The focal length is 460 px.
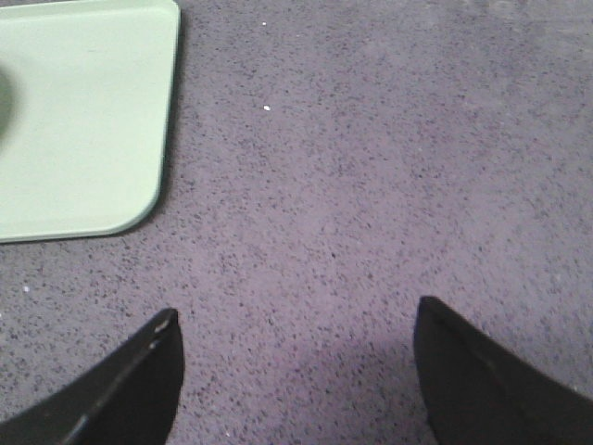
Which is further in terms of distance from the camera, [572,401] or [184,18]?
[184,18]

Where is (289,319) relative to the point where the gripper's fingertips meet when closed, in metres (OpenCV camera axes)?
(-0.005, 0.033, 0.159)

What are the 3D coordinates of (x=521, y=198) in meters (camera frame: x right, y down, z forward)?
(0.154, -0.009, 0.312)

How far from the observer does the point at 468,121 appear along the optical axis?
0.352 metres

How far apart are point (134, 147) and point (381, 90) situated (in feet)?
0.665

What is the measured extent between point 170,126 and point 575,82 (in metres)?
0.327

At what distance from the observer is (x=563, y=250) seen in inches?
11.38

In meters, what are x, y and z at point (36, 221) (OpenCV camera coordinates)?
(-0.181, 0.007, 0.323)

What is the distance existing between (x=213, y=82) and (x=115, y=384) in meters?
0.348

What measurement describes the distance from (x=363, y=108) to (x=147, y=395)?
1.028ft

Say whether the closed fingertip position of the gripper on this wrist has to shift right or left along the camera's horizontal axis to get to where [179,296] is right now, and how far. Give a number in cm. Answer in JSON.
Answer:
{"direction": "left", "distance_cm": 7.5}

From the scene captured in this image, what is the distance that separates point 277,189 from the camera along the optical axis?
12.91 inches

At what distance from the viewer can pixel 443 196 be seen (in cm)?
31.7

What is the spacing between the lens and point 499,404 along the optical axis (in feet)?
0.235

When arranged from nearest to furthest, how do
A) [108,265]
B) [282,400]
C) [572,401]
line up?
[572,401] < [282,400] < [108,265]

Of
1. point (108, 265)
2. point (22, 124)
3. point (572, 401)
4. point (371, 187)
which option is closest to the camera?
point (572, 401)

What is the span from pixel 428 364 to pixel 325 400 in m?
0.161

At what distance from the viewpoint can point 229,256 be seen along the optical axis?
30.1 cm

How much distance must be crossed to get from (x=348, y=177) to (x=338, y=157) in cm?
2.0

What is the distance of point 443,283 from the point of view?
0.282m

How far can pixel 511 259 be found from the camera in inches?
11.35

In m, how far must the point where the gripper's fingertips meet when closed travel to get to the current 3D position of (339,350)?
0.157

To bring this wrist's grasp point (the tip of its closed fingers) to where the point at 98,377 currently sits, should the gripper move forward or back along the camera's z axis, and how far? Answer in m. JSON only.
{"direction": "back", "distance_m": 0.035}

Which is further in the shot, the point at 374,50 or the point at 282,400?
the point at 374,50

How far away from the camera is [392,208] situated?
1.030ft

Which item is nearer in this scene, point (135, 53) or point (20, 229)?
point (20, 229)

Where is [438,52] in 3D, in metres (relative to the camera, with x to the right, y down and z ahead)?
(0.125, -0.138, 0.397)
